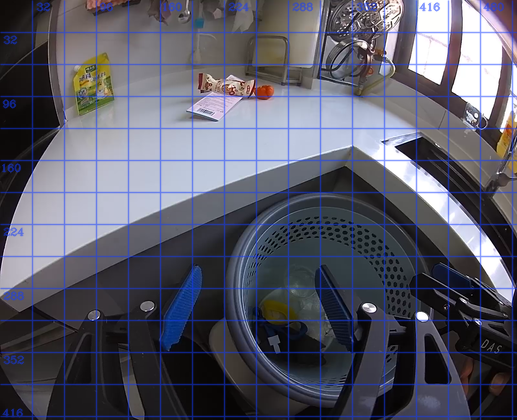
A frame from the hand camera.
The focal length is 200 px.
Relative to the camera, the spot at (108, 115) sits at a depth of 30.2 centimeters.
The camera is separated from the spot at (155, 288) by 19.6 centimeters.
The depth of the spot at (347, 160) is 26.5 centimeters.
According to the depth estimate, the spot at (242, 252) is 19.6 centimeters from the camera.
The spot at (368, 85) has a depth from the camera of 59.0 centimeters.
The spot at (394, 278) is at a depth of 24.7 centimeters.
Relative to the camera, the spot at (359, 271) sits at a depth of 31.5 centimeters.
